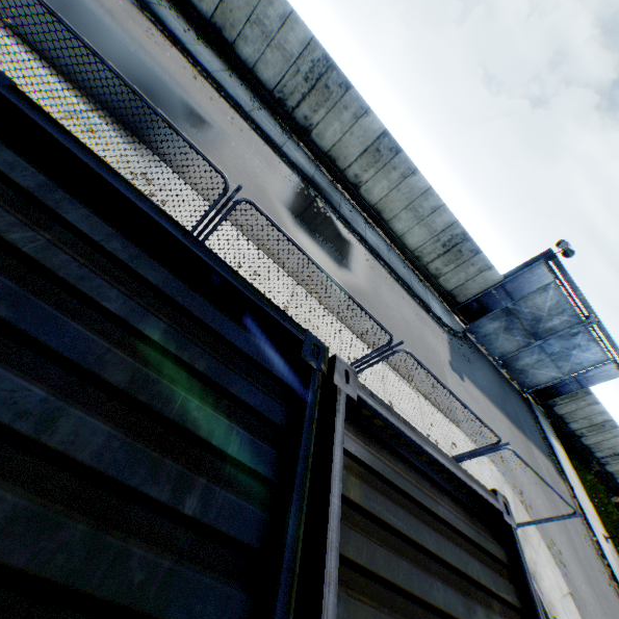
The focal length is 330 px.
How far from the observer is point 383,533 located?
2.09 m

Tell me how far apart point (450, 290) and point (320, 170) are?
10725mm

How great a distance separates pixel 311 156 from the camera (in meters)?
16.7

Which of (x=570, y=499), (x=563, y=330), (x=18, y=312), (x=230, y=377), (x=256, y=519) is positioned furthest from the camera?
(x=563, y=330)

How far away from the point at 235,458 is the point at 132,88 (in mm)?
4598

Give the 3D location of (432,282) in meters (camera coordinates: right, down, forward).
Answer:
(7.45, -1.66, 20.36)

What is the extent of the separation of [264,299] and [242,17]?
17.1 metres

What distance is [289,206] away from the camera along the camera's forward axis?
39.0ft

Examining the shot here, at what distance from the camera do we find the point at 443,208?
58.0ft

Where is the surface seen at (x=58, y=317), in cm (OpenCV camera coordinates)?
(-103, 3, 134)

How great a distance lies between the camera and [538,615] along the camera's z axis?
2.71 meters

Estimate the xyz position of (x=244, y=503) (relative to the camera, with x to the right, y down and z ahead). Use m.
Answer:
(-0.29, 0.88, 1.51)

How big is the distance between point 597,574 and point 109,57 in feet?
86.3

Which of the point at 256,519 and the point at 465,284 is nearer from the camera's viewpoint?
the point at 256,519

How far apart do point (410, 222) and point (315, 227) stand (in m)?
7.93

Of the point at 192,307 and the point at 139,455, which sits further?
the point at 192,307

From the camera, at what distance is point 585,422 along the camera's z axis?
86.8 ft

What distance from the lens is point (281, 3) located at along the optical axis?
13469 mm

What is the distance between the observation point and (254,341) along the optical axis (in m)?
2.12

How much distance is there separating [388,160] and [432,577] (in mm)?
17330

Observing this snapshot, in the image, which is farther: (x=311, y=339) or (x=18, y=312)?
(x=311, y=339)

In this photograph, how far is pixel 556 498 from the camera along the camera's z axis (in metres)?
16.6

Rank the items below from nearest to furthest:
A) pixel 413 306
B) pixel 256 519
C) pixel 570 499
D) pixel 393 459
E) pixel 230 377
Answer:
pixel 256 519 < pixel 230 377 < pixel 393 459 < pixel 413 306 < pixel 570 499
